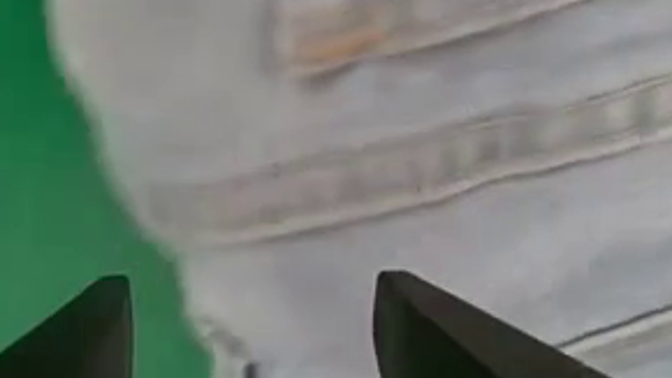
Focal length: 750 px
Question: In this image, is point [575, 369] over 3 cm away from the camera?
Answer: Yes

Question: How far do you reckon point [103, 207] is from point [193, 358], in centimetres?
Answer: Somewhere around 4.7 cm.

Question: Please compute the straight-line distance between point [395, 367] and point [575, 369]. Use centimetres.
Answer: I'd say 2.7 cm.

